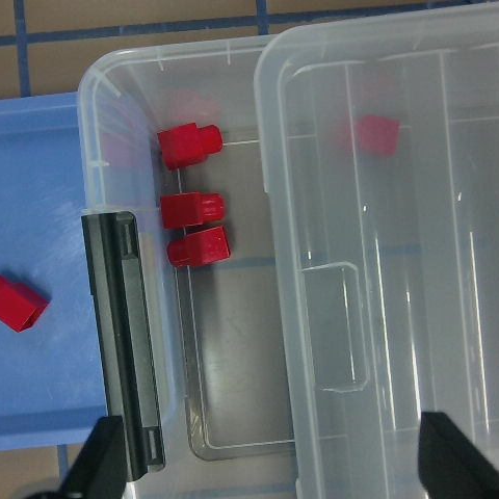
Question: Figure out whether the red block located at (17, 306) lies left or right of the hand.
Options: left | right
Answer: left

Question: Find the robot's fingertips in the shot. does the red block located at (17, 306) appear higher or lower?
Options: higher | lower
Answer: higher

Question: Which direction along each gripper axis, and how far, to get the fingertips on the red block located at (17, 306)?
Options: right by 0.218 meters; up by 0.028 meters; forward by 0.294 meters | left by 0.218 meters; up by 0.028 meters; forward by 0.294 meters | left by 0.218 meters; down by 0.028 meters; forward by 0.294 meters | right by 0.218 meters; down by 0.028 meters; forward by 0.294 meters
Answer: left by 0.218 meters; down by 0.028 meters; forward by 0.294 meters

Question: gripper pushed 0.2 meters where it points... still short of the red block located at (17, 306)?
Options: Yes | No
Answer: Yes

